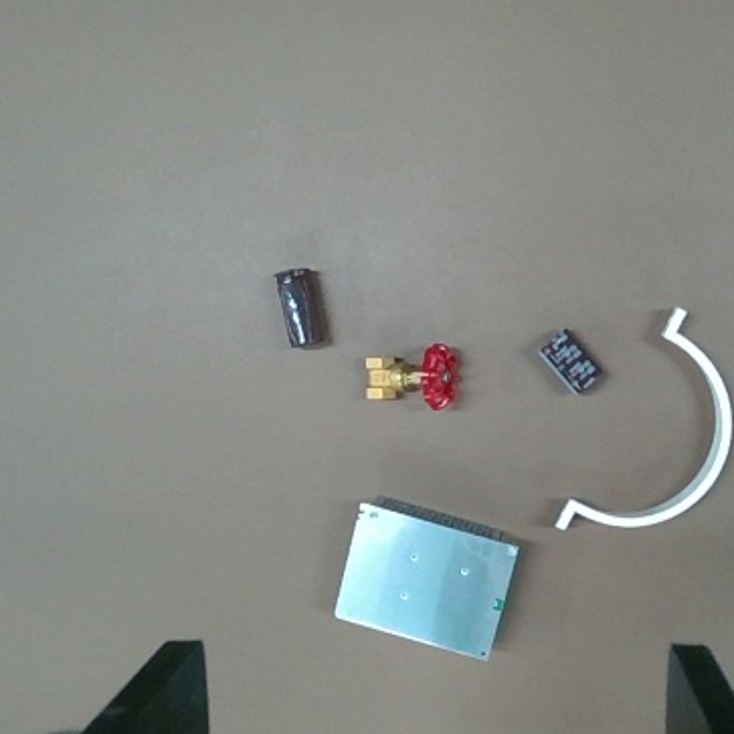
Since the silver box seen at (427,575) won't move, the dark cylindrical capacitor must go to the right in the image to meet it.
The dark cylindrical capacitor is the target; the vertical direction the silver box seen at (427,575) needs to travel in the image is up.
